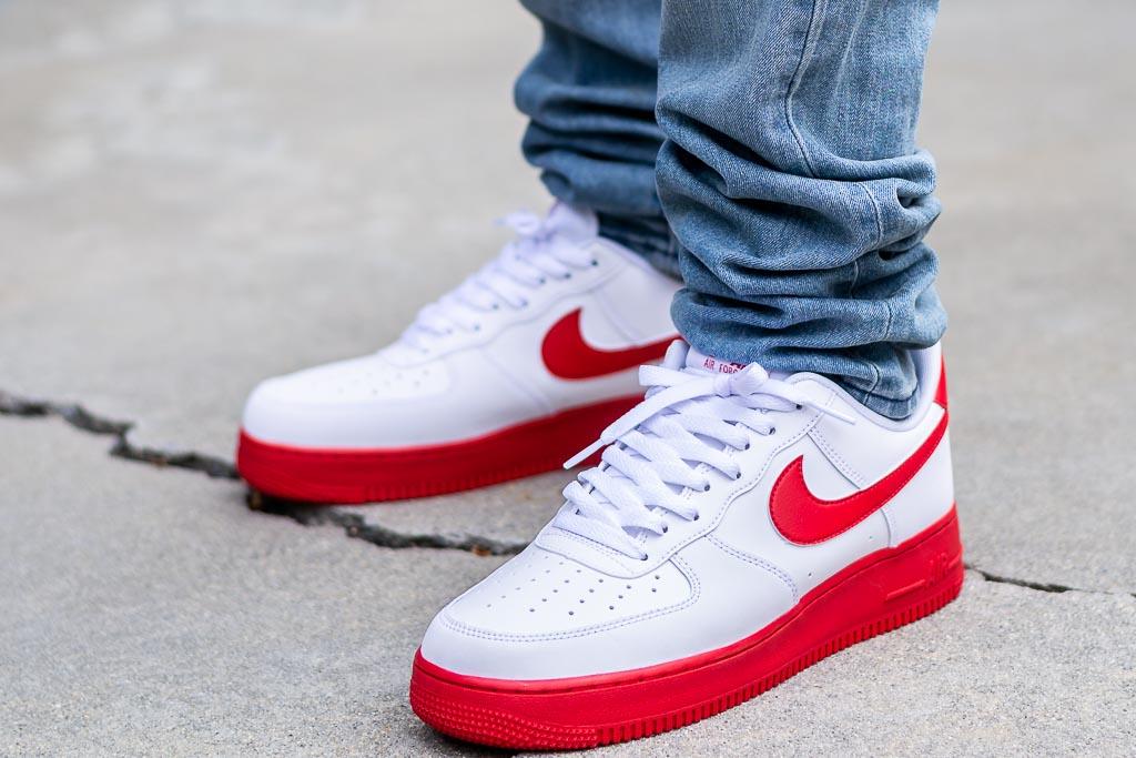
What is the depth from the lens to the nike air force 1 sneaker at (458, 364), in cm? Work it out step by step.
Edges: (275, 497), (642, 258)
Real span parallel to the image plane ≈ 22.8 cm
Span in the image = sqrt((642 - 275)^2 + (497 - 258)^2) = 438 px
Focal length ≈ 3210 px
Distance = focal length * real span / span in the image = 3210 * 22.8 / 438 = 167.1 cm
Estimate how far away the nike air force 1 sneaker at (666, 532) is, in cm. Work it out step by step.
Edges: (451, 601), (950, 601)
Real span parallel to the image plane ≈ 22.7 cm
Span in the image = 950 - 451 = 499 px
Distance = focal length * real span / span in the image = 3210 * 22.7 / 499 = 146.0 cm
